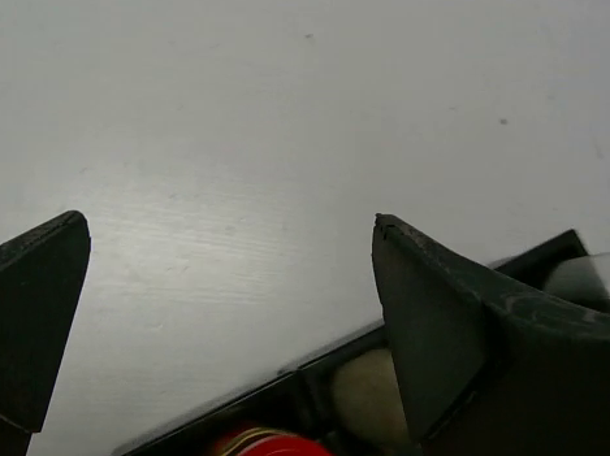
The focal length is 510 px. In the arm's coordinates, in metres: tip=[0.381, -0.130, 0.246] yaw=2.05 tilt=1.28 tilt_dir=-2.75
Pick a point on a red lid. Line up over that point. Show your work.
Red lid: pixel (280, 454)
Going straight down, the gripper lands at: (146, 308)
Gap right in the image ~ 0.049 m
Gap up in the image ~ -0.074 m
Image right, in the arm's axes = (cos(yaw), sin(yaw)) = (cos(2.05), sin(2.05)) = (-0.461, 0.887)
Image up, in the arm's axes = (-sin(yaw), cos(yaw)) = (-0.887, -0.461)
Move = gap right * image right + gap up * image up = 0.049 * (-0.461, 0.887) + (-0.074) * (-0.887, -0.461) = (0.043, 0.078) m
Target = tip + move = (0.381, -0.130) + (0.043, 0.078) = (0.424, -0.052) m
Length of the move = sqrt(0.043**2 + 0.078**2) = 0.089 m
Lined up before the move (within 0.02 m)? 0.089 >= 0.02, so no
